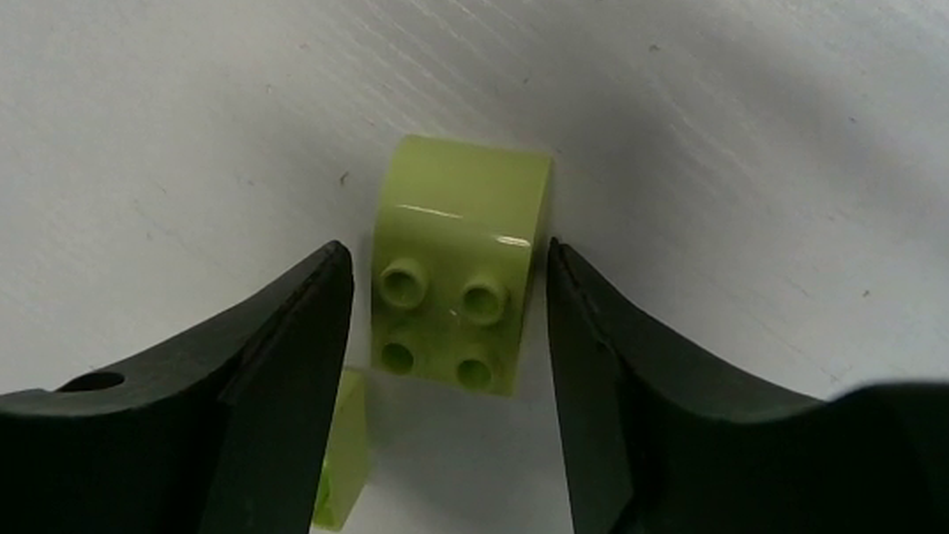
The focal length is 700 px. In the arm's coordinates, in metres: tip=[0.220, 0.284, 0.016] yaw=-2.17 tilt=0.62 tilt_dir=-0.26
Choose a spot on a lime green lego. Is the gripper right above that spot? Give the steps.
Lime green lego: at (458, 264)
Going straight down, the gripper lands at: (448, 260)
Gap right in the picture ≈ 0.007 m
Gap up in the picture ≈ 0.006 m
Picture right, in the arm's axes = (cos(yaw), sin(yaw)) = (cos(-2.17), sin(-2.17)) = (-0.564, -0.826)
Picture up, in the arm's axes = (-sin(yaw), cos(yaw)) = (0.826, -0.564)
Move = gap right × picture right + gap up × picture up = 0.007 × (-0.564, -0.826) + 0.006 × (0.826, -0.564) = (0.001, -0.009) m
New position = tip + move = (0.220, 0.284) + (0.001, -0.009) = (0.221, 0.275) m
Distance to move = √(0.001² + (-0.009)²) = 0.009 m
Lined up (within 0.02 m)? 0.009 < 0.02, so yes
